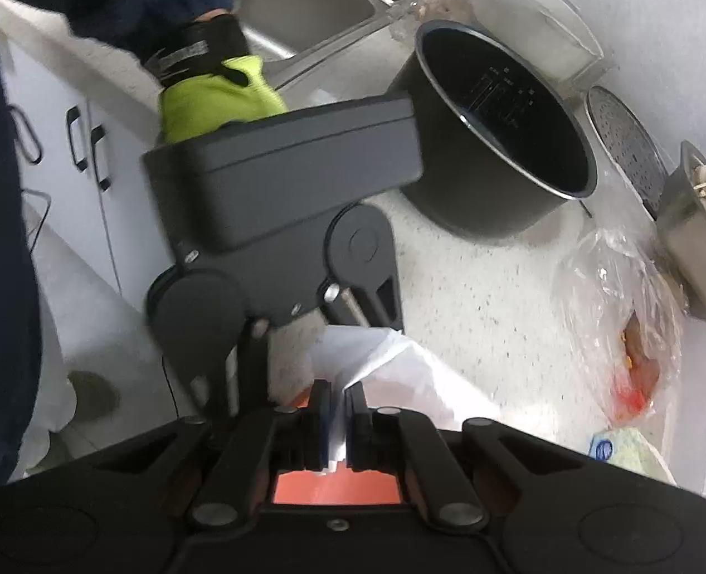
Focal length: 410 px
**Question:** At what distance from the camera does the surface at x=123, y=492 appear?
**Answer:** Roughly 5.3 centimeters

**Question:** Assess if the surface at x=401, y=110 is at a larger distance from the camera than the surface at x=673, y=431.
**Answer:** No

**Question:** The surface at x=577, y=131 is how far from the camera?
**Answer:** Roughly 36.1 centimeters

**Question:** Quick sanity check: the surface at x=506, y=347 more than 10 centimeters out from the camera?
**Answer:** Yes

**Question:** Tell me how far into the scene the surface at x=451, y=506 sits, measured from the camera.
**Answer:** Roughly 5.7 centimeters

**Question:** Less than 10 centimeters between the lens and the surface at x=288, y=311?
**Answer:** No

